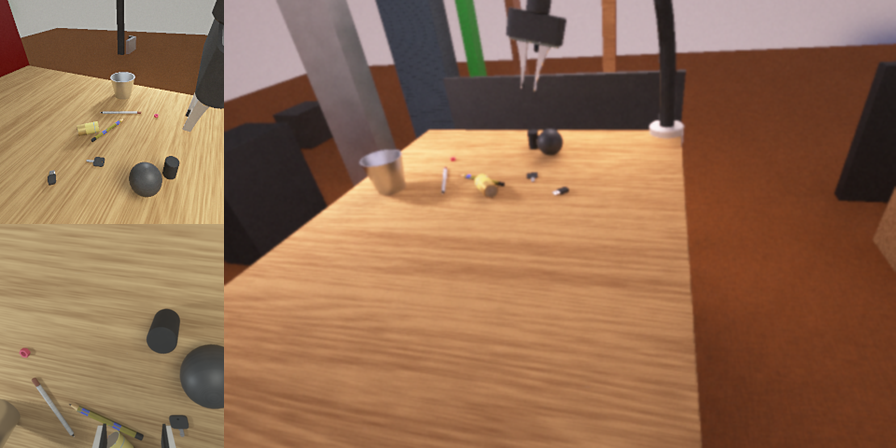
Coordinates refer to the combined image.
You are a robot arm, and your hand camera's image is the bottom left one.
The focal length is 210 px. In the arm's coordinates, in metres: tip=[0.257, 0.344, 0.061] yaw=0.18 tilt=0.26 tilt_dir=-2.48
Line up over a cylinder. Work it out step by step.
Cylinder: at (164, 331)
Going straight down, the gripper lands at: (161, 332)
Error right in the picture ≈ 0.002 m
Error up in the picture ≈ 0.001 m
Picture right, in the arm's axes = (cos(yaw), sin(yaw)) = (cos(0.18), sin(0.18)) = (0.984, 0.179)
Picture up, in the arm's axes = (-sin(yaw), cos(yaw)) = (-0.179, 0.984)
Move = error right × picture right + error up × picture up = 0.002 × (0.984, 0.179) + 0.001 × (-0.179, 0.984) = (0.002, 0.001) m
Target = tip + move = (0.257, 0.344) + (0.002, 0.001) = (0.259, 0.345) m
Length of the move = √(0.002² + 0.001²) = 0.002 m
Lined up before moving (within 0.02 m)? 0.002 < 0.02, so yes
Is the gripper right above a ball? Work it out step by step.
Ball: at (213, 376)
Going straight down, the gripper lands at: (161, 332)
Error right in the picture ≈ 0.051 m
Error up in the picture ≈ -0.033 m
Picture right, in the arm's axes = (cos(yaw), sin(yaw)) = (cos(0.18), sin(0.18)) = (0.984, 0.179)
Picture up, in the arm's axes = (-sin(yaw), cos(yaw)) = (-0.179, 0.984)
Move = error right × picture right + error up × picture up = 0.051 × (0.984, 0.179) + (-0.033) × (-0.179, 0.984) = (0.056, -0.023) m
Target = tip + move = (0.257, 0.344) + (0.056, -0.023) = (0.313, 0.321) m
Length of the move = √(0.056² + (-0.023)²) = 0.061 m
Lined up (within 0.02 m)? 0.061 ≥ 0.02, so no
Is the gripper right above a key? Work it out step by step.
Key: at (179, 422)
Going straight down, the gripper lands at: (161, 332)
Error right in the picture ≈ 0.034 m
Error up in the picture ≈ -0.175 m
Picture right, in the arm's axes = (cos(yaw), sin(yaw)) = (cos(0.18), sin(0.18)) = (0.984, 0.179)
Picture up, in the arm's axes = (-sin(yaw), cos(yaw)) = (-0.179, 0.984)
Move = error right × picture right + error up × picture up = 0.034 × (0.984, 0.179) + (-0.175) × (-0.179, 0.984) = (0.065, -0.166) m
Target = tip + move = (0.257, 0.344) + (0.065, -0.166) = (0.322, 0.178) m
Length of the move = √(0.065² + (-0.166)²) = 0.178 m
Lined up (within 0.02 m)? 0.178 ≥ 0.02, so no
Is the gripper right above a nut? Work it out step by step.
Nut: at (25, 352)
Going straight down, the gripper lands at: (161, 332)
Error right in the picture ≈ -0.201 m
Error up in the picture ≈ -0.085 m
Picture right, in the arm's axes = (cos(yaw), sin(yaw)) = (cos(0.18), sin(0.18)) = (0.984, 0.179)
Picture up, in the arm's axes = (-sin(yaw), cos(yaw)) = (-0.179, 0.984)
Move = error right × picture right + error up × picture up = -0.201 × (0.984, 0.179) + (-0.085) × (-0.179, 0.984) = (-0.183, -0.120) m
Target = tip + move = (0.257, 0.344) + (-0.183, -0.120) = (0.074, 0.224) m
Length of the move = √((-0.183)² + (-0.120)²) = 0.219 m
Lined up (within 0.02 m)? 0.219 ≥ 0.02, so no
